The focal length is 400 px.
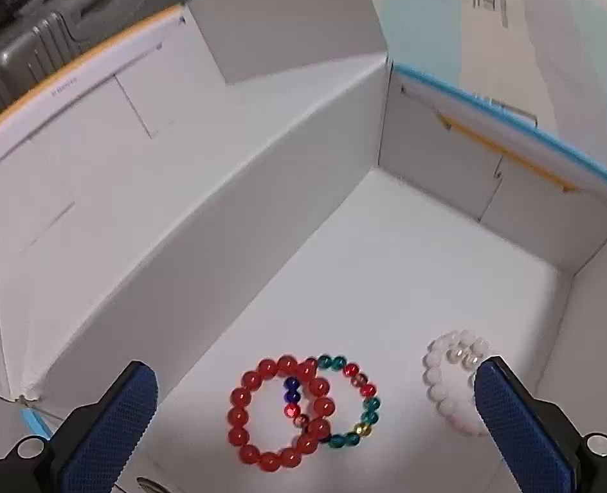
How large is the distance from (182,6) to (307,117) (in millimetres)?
277

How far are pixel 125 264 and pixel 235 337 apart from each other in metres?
0.124

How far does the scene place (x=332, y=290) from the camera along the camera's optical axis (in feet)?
0.990

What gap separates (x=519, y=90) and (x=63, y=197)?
600 millimetres

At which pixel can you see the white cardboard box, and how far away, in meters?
[202, 248], 0.215 meters

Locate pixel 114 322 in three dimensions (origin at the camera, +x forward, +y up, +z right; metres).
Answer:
(0.178, -0.037, -0.094)

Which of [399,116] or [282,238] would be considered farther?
[399,116]

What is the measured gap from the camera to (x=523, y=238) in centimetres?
31.2

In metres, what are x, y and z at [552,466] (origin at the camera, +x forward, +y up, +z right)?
(0.061, -0.045, 0.051)

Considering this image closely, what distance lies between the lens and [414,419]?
0.242 m

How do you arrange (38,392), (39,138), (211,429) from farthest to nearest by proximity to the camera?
(39,138) > (211,429) > (38,392)

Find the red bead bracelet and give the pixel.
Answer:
[280, 415]

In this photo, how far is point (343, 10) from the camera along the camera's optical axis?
27.7 cm

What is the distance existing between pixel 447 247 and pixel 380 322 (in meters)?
0.093

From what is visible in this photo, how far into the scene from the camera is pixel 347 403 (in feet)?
0.816

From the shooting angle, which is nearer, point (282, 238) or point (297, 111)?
point (297, 111)

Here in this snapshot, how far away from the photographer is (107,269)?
0.589 feet

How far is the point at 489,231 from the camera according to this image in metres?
0.331

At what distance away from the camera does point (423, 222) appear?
0.338 metres

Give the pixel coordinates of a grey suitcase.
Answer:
(61, 36)
